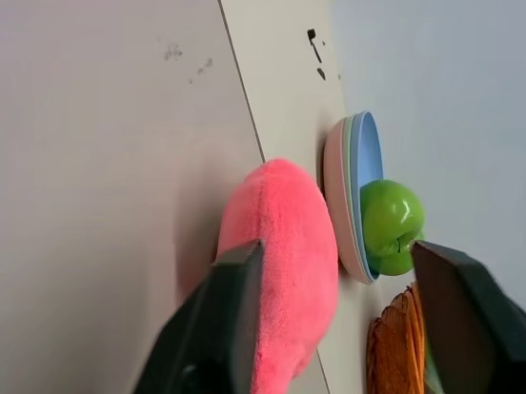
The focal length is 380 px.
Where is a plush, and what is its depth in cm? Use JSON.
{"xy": [276, 208], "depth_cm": 13.6}
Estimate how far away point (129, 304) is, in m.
0.115
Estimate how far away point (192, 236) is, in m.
0.152
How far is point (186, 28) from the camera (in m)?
0.174
